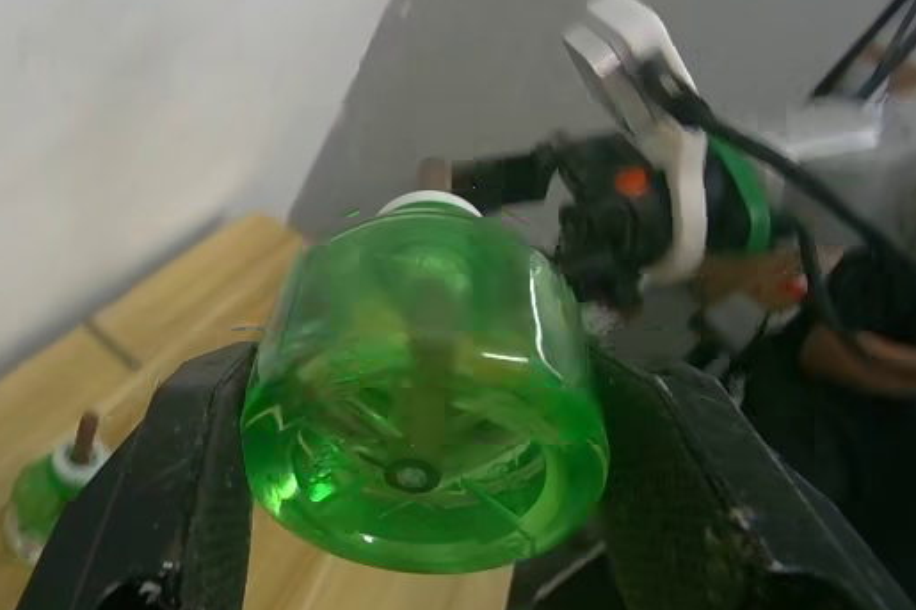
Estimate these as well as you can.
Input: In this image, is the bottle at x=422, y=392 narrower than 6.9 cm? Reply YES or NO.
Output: YES
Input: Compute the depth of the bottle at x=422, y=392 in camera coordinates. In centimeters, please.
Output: Around 8.0 cm
